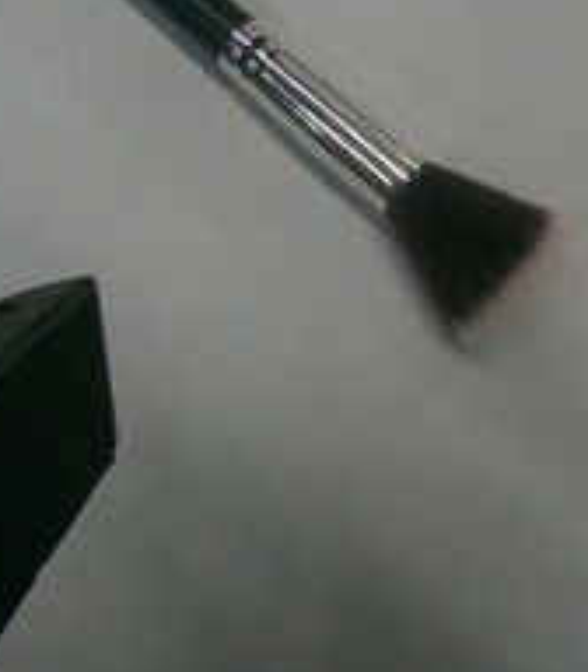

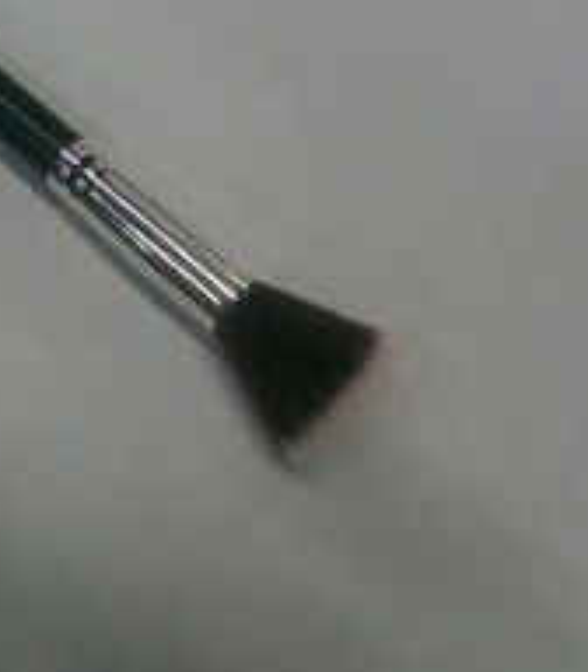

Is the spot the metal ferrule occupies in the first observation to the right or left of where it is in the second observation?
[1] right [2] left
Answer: [1] right
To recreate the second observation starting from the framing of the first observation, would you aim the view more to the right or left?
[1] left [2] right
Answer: [2] right
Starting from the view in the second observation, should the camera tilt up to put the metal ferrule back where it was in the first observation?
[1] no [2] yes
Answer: [1] no
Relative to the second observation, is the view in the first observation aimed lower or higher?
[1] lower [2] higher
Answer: [1] lower
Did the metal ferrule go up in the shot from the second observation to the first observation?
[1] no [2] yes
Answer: [2] yes
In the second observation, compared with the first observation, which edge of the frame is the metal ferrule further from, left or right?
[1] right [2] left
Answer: [1] right
